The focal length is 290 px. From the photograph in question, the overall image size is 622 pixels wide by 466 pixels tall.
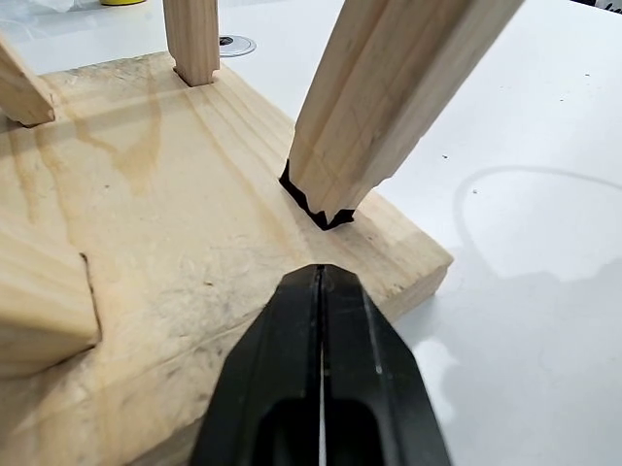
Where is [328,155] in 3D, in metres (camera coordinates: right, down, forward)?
(0.004, -0.037, 0.111)

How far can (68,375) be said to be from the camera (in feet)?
0.260

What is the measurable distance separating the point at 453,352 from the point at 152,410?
0.348 feet

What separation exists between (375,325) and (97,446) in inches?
2.91

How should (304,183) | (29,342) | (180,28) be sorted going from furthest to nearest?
(180,28) → (304,183) → (29,342)

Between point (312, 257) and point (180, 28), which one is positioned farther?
point (180, 28)

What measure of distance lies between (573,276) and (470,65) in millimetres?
118

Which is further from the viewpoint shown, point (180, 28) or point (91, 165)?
point (180, 28)

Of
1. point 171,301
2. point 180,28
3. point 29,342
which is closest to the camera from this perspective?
point 29,342

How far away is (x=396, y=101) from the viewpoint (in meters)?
0.088

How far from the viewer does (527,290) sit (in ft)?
0.447

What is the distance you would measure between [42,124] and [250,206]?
135 mm

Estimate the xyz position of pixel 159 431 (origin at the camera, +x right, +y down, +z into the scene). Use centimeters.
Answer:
(-3.9, 4.4, 7.3)

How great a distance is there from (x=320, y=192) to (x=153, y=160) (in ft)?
0.288

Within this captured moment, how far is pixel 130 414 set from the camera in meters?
0.075

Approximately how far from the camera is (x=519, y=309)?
0.428 ft

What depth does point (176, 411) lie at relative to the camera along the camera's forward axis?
7.6 centimetres

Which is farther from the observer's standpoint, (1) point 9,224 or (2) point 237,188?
(2) point 237,188

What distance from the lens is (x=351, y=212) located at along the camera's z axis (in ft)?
0.388

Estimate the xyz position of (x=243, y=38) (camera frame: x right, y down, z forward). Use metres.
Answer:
(-0.085, -0.248, 0.338)

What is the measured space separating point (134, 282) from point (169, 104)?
0.131 meters

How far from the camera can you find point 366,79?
0.092 m

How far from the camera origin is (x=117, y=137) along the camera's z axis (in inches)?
6.06
